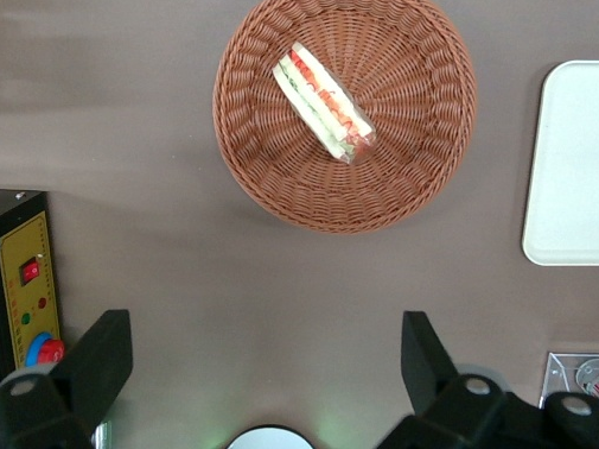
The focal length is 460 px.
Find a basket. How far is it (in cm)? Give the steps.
Location: (370, 27)
Edge pixels: (214, 101), (475, 101)
Size in pixels = 475 - 214 = 261 px
Physical size: about 29.1 cm
Distance from the camera = focal length * physical size / size in pixels = 460 * 29.1 / 261 = 51.3 cm
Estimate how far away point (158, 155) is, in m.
0.592
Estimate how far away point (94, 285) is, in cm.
64.2
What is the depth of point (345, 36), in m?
0.536
